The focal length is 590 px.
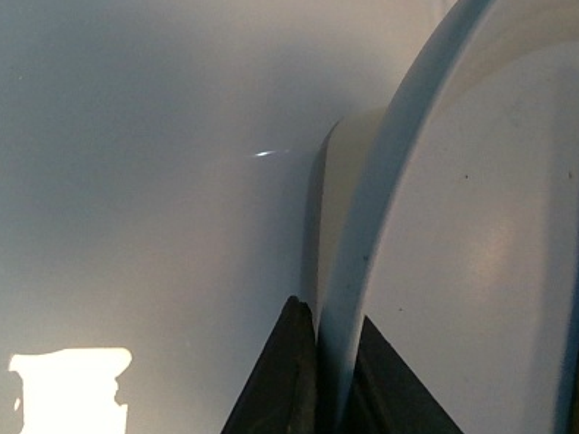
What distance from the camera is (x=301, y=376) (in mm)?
79

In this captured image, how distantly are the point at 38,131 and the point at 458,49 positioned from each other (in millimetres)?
321

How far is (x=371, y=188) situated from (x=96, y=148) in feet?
1.047

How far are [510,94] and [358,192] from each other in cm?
6.6

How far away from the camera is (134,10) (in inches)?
15.40

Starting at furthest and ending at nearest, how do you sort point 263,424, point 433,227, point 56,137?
point 56,137, point 433,227, point 263,424

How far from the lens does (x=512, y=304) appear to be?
0.140 meters

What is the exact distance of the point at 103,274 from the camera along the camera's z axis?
1.198 feet

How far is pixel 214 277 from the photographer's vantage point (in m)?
0.410

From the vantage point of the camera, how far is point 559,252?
0.149 metres

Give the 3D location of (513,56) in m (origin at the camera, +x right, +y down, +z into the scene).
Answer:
(0.049, -0.036, 0.129)

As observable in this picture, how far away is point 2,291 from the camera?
12.98 inches

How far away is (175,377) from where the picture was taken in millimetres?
387

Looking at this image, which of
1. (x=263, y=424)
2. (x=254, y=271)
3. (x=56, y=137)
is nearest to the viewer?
(x=263, y=424)

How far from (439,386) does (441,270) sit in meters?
0.026

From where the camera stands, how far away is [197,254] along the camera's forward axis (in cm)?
40.4

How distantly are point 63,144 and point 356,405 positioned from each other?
1.057ft

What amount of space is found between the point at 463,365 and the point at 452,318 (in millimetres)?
13

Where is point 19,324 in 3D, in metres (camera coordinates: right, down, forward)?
(-0.156, 0.062, 0.334)

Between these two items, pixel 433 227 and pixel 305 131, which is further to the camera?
pixel 305 131

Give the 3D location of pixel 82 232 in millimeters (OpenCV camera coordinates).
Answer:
(-129, 10, 360)

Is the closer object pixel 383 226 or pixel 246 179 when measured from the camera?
pixel 383 226
